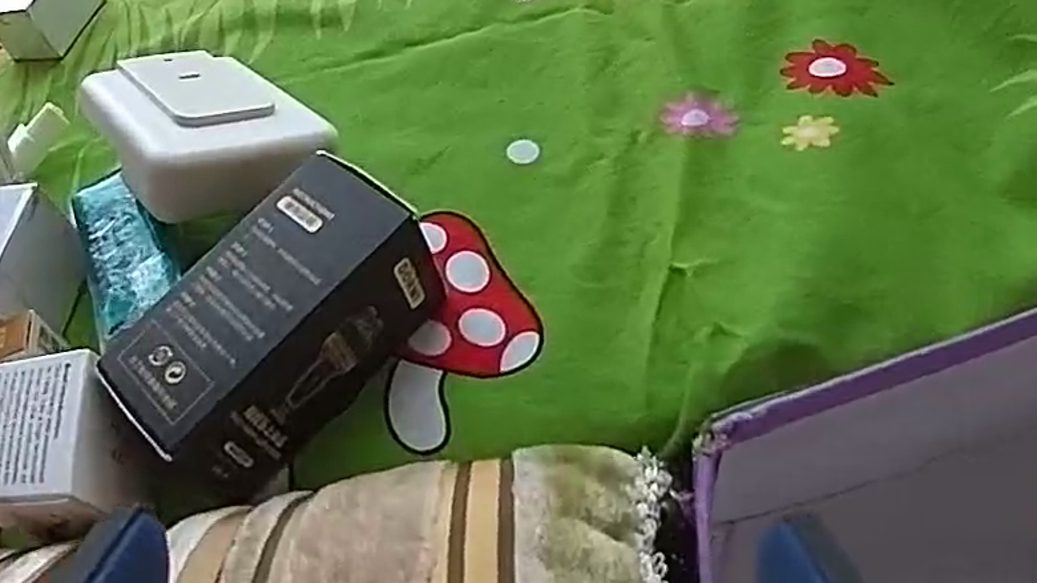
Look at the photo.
If the hand sits mid-frame, which side of it, left or right, has more room to spare because of the black box located at (309, 295)?

right

Which half of the photo, right or left, would you crop off to keep the white box located at (205, 133)?

right

